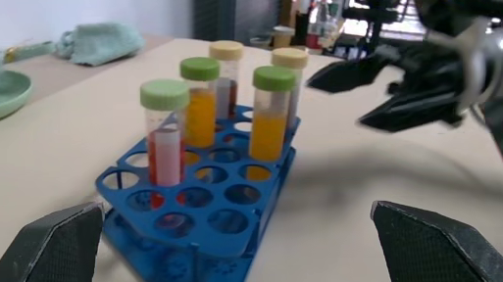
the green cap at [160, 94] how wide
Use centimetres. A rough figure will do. 3 cm
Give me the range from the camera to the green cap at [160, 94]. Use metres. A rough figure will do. 0.26 m
